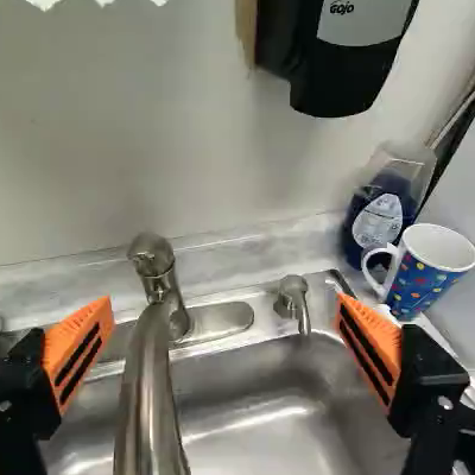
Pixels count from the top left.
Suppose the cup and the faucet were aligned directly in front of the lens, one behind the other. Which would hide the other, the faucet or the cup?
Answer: The faucet
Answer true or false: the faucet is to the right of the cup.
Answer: False
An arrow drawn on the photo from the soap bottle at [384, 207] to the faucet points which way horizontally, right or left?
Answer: Left
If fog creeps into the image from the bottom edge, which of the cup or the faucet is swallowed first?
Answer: The faucet
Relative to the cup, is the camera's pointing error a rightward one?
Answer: No
